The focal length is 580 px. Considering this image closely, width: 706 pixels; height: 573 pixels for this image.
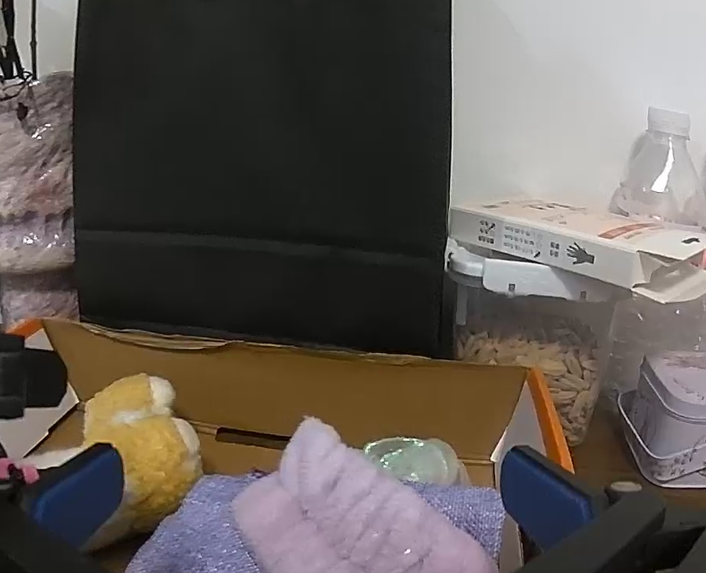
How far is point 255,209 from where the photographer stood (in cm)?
34.4

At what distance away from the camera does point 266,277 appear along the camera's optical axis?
354 millimetres

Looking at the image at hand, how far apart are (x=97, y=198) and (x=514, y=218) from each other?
27.1 cm

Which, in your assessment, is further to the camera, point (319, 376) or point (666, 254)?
point (319, 376)

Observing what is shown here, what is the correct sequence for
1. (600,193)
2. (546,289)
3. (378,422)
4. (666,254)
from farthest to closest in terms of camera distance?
(600,193) → (378,422) → (546,289) → (666,254)

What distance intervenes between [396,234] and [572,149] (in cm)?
17.3

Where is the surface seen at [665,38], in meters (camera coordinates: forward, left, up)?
(0.358, -0.234, 0.185)

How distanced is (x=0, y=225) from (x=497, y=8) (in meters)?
0.399

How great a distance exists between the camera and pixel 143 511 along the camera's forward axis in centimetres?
24.8

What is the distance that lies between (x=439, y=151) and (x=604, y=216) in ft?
0.409

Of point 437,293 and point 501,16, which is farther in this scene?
point 501,16

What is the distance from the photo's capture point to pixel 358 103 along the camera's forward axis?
30.8cm

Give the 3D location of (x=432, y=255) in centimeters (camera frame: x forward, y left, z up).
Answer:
(32.4, -4.4, 1.7)

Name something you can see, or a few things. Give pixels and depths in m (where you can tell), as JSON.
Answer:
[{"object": "tin", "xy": [704, 429], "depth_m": 0.299}, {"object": "cloth", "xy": [196, 546], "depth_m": 0.218}, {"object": "plush toy", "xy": [149, 445], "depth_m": 0.256}, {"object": "grain jar", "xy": [542, 361]}]

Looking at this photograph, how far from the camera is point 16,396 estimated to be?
0.109 m

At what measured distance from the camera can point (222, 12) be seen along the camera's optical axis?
1.027ft

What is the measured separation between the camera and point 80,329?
14.14 inches

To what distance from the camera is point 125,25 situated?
0.328 metres
